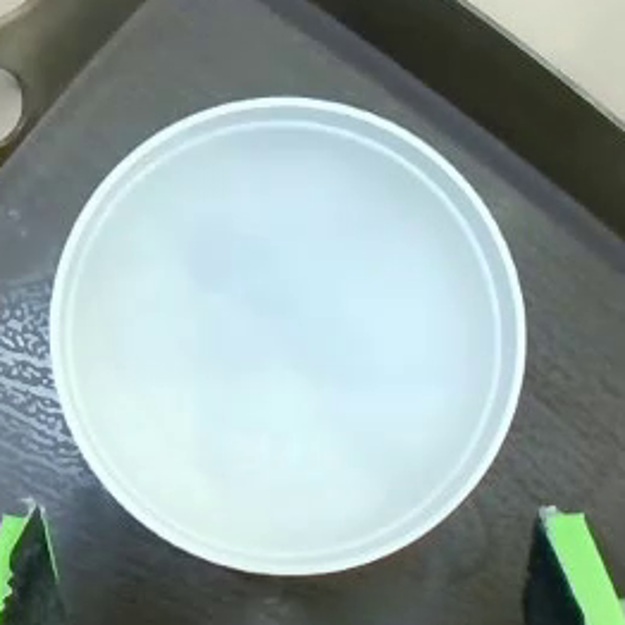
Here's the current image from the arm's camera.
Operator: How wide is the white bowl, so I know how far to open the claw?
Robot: Approximately 11.4 cm.
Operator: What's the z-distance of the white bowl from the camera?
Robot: Approximately 24.7 cm.
